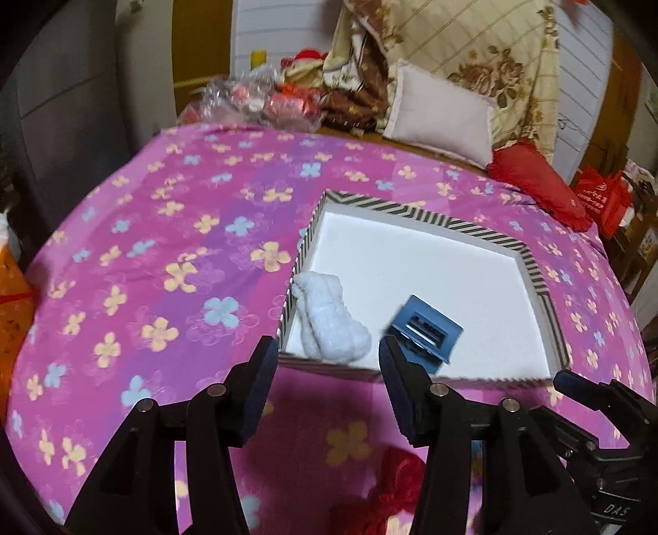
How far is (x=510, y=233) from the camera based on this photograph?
0.395m

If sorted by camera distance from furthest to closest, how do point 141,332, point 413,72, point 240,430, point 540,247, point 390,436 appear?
point 413,72
point 540,247
point 141,332
point 390,436
point 240,430

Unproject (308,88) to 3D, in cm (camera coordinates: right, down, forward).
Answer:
(-7.3, -64.9, 69.7)

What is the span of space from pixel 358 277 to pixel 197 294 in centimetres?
17.8

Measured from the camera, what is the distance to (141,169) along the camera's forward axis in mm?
400

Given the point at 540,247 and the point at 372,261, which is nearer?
the point at 372,261

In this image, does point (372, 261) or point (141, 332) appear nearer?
point (141, 332)

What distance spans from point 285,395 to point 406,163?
0.525 m

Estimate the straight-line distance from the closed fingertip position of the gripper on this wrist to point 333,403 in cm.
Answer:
9.3

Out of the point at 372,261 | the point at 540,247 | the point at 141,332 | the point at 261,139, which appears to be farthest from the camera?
the point at 261,139

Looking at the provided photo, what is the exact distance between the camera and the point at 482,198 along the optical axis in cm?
41.4

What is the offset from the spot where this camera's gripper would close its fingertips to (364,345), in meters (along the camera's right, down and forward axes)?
(0.028, 0.020, 0.067)

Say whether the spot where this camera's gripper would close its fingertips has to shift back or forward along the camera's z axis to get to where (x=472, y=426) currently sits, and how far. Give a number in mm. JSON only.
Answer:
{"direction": "back", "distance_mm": 71}

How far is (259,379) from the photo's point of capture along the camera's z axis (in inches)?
3.49

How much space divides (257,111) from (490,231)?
0.759 m

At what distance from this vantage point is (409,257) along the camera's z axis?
1.009 ft

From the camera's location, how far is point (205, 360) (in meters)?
0.201

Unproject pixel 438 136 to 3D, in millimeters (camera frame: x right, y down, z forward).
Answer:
(358, -458, 684)

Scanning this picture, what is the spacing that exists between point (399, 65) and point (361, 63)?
190 millimetres

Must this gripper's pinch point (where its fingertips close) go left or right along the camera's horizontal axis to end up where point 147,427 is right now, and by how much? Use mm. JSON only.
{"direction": "left", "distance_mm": 55}

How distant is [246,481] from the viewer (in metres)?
0.139

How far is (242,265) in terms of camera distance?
0.900 ft

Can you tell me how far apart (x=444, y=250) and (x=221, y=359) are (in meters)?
0.305

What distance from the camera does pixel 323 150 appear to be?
51.5cm

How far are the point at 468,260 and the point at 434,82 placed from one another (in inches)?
31.48

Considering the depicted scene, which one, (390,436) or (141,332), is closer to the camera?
(390,436)

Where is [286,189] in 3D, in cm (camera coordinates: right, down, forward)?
(-7.0, -14.2, 39.0)
